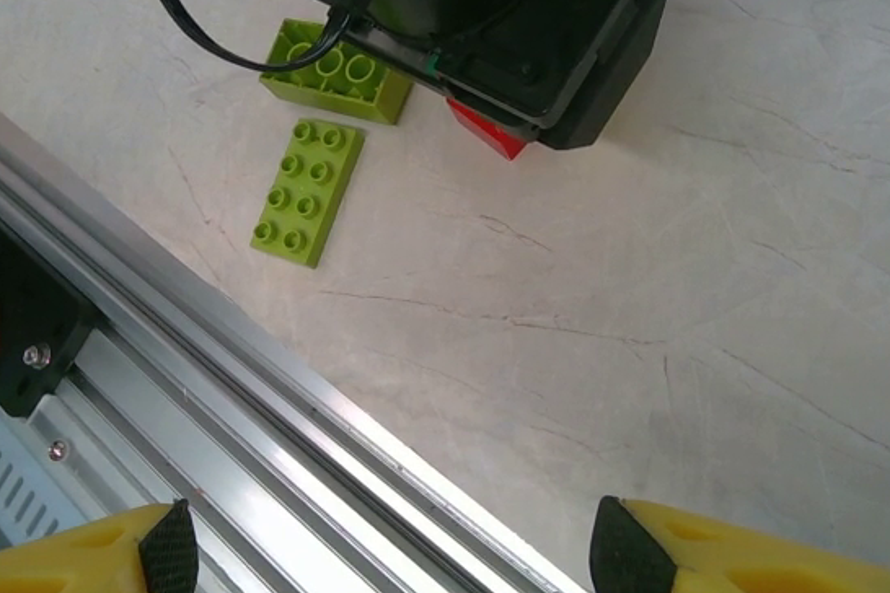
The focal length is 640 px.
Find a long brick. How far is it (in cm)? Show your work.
Pixel: (305, 188)
Edge pixels: (282, 258), (333, 122)
Apparent size = √((333 − 282)² + (258 − 122)²) = 145 px
Real size ≈ 6.3 cm
Distance = focal length × real size ÷ apparent size = 640 × 6.3 ÷ 145 = 27.8 cm
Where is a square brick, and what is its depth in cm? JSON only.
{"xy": [334, 72], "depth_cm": 27.3}
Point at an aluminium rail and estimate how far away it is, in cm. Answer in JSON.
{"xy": [276, 422], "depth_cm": 27.9}
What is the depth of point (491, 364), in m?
0.244
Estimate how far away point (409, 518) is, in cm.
24.4
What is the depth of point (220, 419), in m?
0.286
